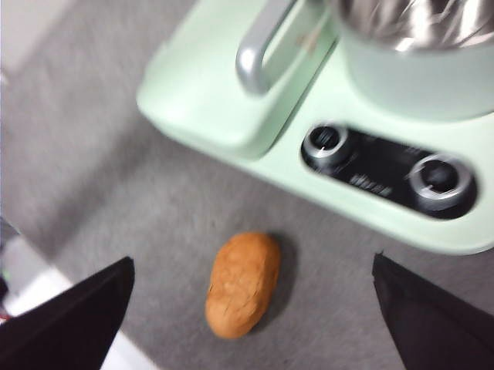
> If a tool sweeps the potato rightward in the camera image, does the potato get closer to the knob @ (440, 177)?
yes
> Which way should the knob slide to get closer to the centre of the photo, right or left?
left
